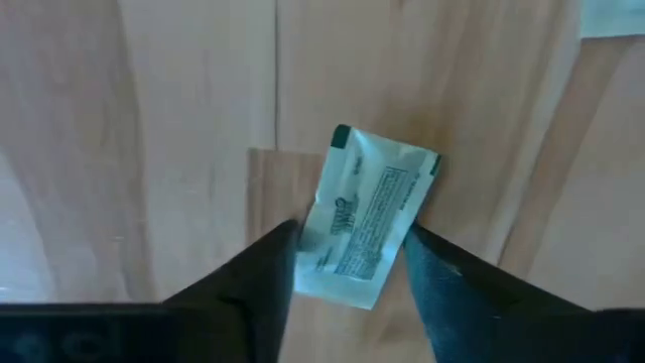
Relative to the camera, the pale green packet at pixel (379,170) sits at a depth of 0.096 metres.
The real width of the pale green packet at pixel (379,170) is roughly 0.031 metres.
